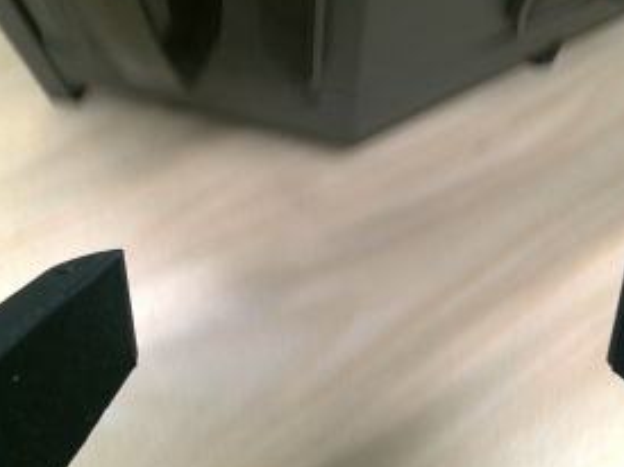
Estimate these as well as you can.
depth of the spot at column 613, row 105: 267 millimetres
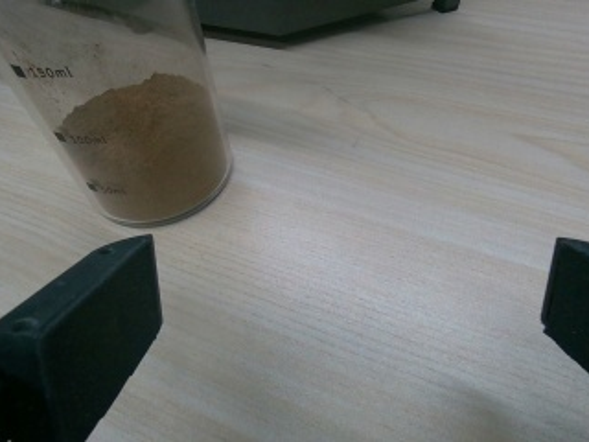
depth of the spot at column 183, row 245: 181 millimetres
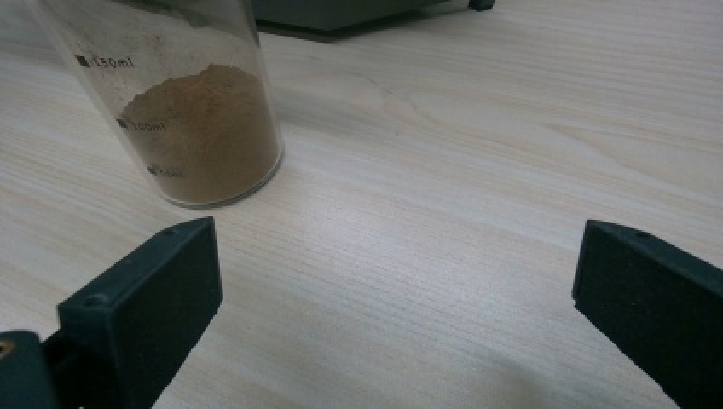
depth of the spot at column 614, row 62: 264 millimetres
